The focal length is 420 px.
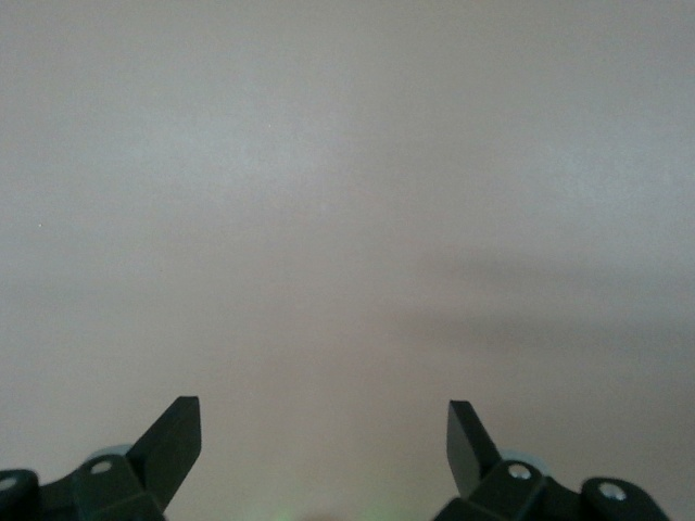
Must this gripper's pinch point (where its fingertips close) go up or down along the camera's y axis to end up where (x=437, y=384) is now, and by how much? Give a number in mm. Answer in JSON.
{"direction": "down", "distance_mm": 122}

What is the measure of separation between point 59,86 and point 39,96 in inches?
1.33

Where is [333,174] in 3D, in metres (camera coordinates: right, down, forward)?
(-0.025, -0.133, 0.614)

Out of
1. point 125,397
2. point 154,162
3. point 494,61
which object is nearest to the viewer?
point 494,61

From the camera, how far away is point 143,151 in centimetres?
62.3

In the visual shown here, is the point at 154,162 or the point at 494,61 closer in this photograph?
the point at 494,61

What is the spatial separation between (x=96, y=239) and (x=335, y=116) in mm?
411

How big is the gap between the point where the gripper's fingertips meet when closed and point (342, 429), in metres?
0.539

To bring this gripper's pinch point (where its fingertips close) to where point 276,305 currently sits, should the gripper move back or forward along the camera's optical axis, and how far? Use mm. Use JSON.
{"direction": "forward", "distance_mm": 480}

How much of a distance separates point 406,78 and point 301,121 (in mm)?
161

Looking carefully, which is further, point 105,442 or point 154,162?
point 105,442

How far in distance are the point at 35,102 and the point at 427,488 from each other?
2.775 ft

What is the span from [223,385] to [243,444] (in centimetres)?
10.4

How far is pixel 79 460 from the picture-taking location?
0.696 m

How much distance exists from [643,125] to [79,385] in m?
0.940

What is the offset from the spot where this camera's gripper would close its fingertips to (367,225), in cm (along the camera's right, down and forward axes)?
(3.5, -12.1, 45.7)

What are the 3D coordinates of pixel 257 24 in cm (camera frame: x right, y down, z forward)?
(-13.2, -34.1, 59.1)

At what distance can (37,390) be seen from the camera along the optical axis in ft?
2.242

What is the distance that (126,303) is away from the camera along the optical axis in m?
0.656

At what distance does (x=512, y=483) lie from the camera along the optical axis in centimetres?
10.3

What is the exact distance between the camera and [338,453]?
2.202 feet

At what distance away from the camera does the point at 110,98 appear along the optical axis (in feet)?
2.019

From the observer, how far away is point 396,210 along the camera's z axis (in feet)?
2.021

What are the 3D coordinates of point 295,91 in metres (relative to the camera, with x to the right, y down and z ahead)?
(-0.079, -0.249, 0.601)

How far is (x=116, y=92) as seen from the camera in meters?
0.614

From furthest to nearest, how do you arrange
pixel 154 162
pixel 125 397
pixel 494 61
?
1. pixel 125 397
2. pixel 154 162
3. pixel 494 61

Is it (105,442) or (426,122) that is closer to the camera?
(426,122)
